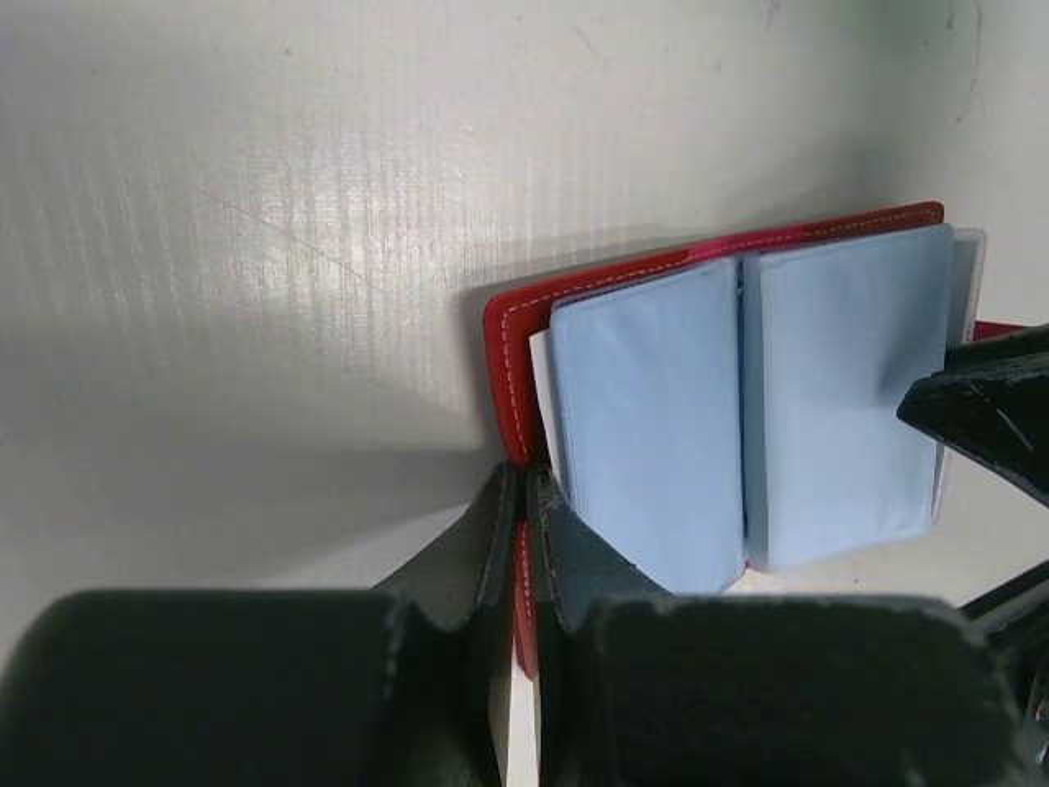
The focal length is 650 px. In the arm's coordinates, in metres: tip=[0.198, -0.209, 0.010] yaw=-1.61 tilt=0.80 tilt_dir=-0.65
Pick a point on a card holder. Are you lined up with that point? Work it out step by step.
Card holder: pixel (646, 353)
Going straight down, the gripper lands at: (514, 459)
Gap right in the image: about 0.032 m
Gap up in the image: about 0.023 m
Image right, in the arm's axes = (cos(yaw), sin(yaw)) = (cos(-1.61), sin(-1.61)) = (-0.039, -0.999)
Image up, in the arm's axes = (-sin(yaw), cos(yaw)) = (0.999, -0.039)
Move = gap right * image right + gap up * image up = 0.032 * (-0.039, -0.999) + 0.023 * (0.999, -0.039) = (0.022, -0.033) m
Goal = tip + move = (0.198, -0.209) + (0.022, -0.033) = (0.220, -0.242) m
Length of the move = sqrt(0.022^2 + (-0.033)^2) = 0.040 m
Lined up (within 0.02 m)? 0.040 >= 0.02, so no
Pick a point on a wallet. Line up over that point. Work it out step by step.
Wallet: pixel (690, 295)
Going straight down, the gripper lands at: (514, 459)
Gap right in the image: about 0.046 m
Gap up in the image: about 0.037 m
Image right, in the arm's axes = (cos(yaw), sin(yaw)) = (cos(-1.61), sin(-1.61)) = (-0.039, -0.999)
Image up, in the arm's axes = (-sin(yaw), cos(yaw)) = (0.999, -0.039)
Move = gap right * image right + gap up * image up = 0.046 * (-0.039, -0.999) + 0.037 * (0.999, -0.039) = (0.035, -0.047) m
Goal = tip + move = (0.198, -0.209) + (0.035, -0.047) = (0.233, -0.256) m
Length of the move = sqrt(0.035^2 + (-0.047)^2) = 0.059 m
Lined up to begin with (within 0.02 m)? 0.059 >= 0.02, so no
